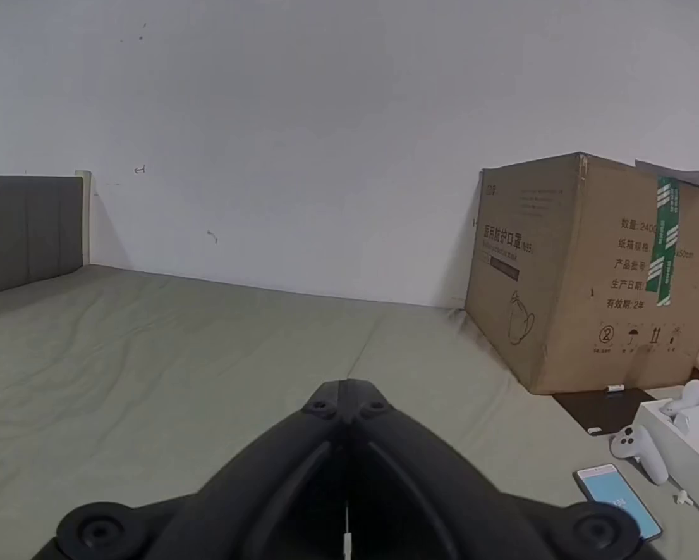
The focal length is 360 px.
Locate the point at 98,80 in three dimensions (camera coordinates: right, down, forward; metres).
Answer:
(-1.055, -0.796, 1.096)

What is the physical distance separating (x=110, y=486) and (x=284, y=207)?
1.022 m

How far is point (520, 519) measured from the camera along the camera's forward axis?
0.052 meters

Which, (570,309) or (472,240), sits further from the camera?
(472,240)

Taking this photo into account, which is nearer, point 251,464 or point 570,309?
point 251,464

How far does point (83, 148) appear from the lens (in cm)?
116.5

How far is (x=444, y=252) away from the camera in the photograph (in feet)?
4.058

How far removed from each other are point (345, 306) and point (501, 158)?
2.470 feet

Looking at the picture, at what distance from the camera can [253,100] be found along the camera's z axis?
1127 mm

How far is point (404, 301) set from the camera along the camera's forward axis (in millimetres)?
1277

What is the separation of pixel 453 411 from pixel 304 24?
1273mm

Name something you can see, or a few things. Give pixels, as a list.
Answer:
- white tray (693,455)

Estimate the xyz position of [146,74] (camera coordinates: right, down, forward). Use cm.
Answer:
(-80.0, -78.0, 109.9)

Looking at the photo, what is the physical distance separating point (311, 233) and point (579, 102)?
115.1 cm

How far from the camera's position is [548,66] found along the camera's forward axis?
1.052 meters

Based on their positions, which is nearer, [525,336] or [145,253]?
[525,336]

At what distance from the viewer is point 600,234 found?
1.962 ft

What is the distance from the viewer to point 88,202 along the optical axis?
120.2cm
